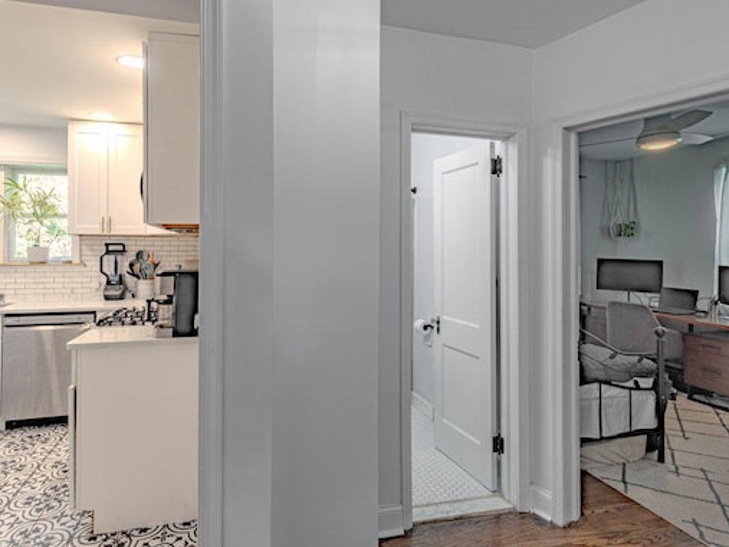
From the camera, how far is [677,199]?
2457 millimetres

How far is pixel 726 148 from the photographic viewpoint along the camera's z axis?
7.25 feet

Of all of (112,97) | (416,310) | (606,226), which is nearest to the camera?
(606,226)

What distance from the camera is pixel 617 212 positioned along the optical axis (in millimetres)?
2718

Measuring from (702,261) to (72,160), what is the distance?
4.52 metres

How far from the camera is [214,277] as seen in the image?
1.48 metres

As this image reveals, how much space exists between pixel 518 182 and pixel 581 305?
77cm

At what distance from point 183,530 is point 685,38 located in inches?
126

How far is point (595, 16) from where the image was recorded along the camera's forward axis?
2357mm

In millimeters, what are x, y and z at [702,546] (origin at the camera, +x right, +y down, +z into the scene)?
(1596, 1289, 2437)

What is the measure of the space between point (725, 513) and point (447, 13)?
9.40ft

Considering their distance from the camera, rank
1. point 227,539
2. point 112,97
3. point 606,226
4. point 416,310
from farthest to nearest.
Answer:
point 416,310 → point 112,97 → point 606,226 → point 227,539

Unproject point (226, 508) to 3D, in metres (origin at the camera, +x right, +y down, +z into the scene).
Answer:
(-0.43, 0.72, 1.51)

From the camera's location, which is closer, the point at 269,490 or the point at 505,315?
the point at 269,490

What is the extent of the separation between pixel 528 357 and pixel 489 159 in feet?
3.80

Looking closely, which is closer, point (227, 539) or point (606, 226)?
point (227, 539)

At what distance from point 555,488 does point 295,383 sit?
5.56 feet

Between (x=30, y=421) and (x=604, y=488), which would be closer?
(x=604, y=488)

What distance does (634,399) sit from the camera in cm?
298

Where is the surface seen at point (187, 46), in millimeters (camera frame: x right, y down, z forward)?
(-876, -1120, 2351)

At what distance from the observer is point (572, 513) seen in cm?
264

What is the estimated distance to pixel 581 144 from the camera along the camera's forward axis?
2691mm

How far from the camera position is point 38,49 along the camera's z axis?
2685mm
